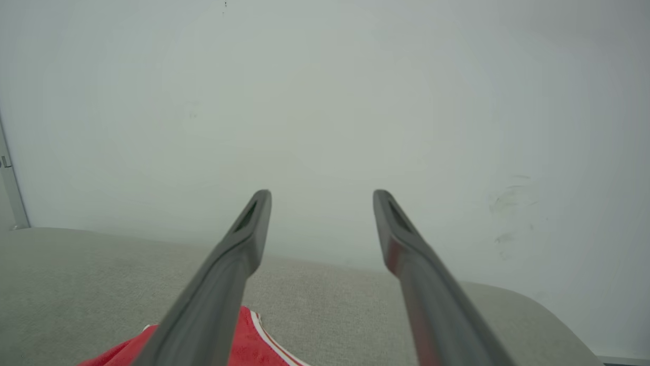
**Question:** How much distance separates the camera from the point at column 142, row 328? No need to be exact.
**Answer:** The depth is 0.29m.

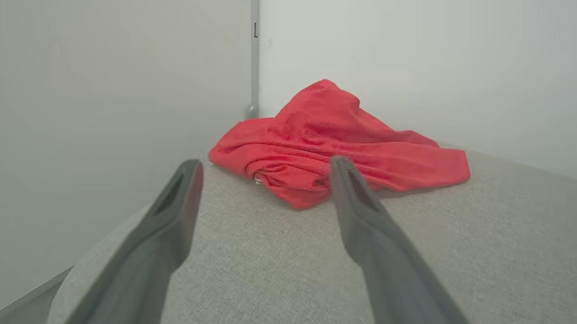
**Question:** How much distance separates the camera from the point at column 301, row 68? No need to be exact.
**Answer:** The depth is 0.83m.

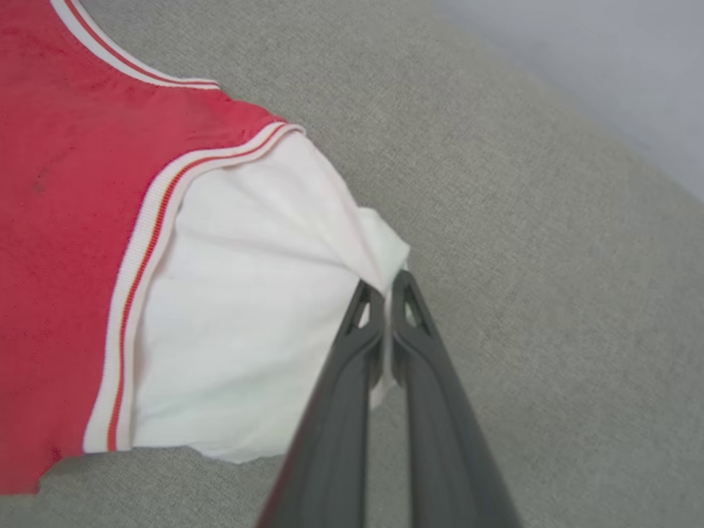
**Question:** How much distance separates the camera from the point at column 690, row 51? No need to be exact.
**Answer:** The depth is 0.31m.

